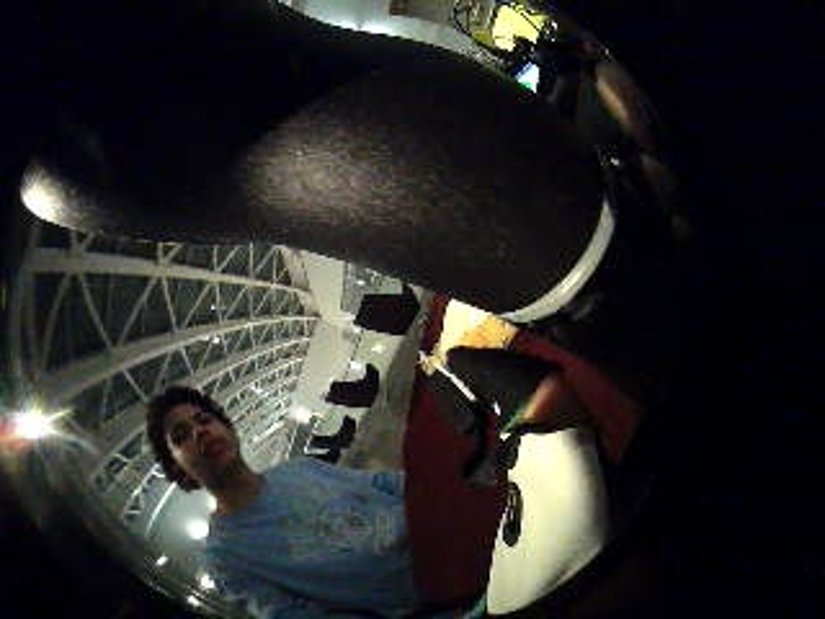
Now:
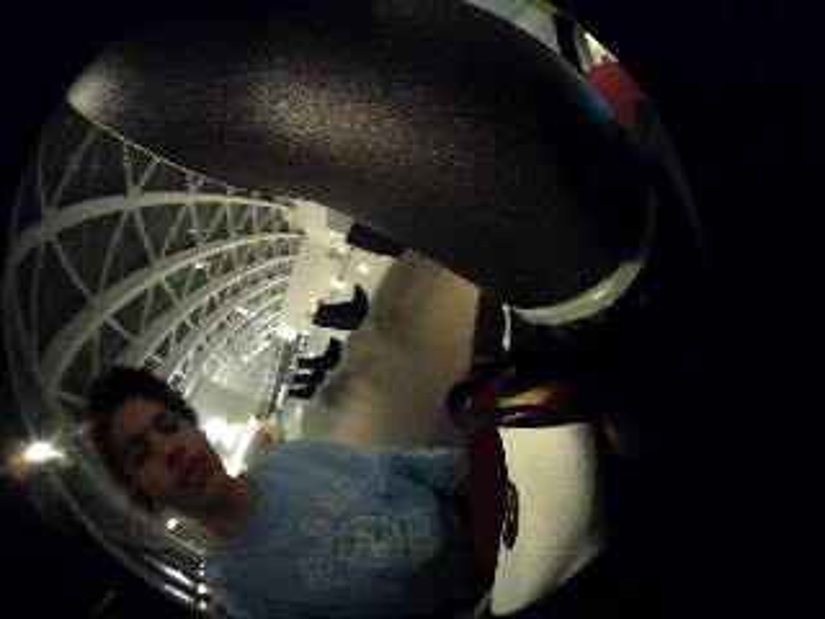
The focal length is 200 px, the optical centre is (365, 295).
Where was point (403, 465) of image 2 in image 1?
[379, 483]
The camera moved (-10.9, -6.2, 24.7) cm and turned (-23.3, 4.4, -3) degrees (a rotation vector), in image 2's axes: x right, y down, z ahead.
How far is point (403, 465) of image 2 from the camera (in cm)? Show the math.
Match in image 1: (379, 483)
Lens distortion: too large to triangulate
Depth by eye ≈ 35.7 cm
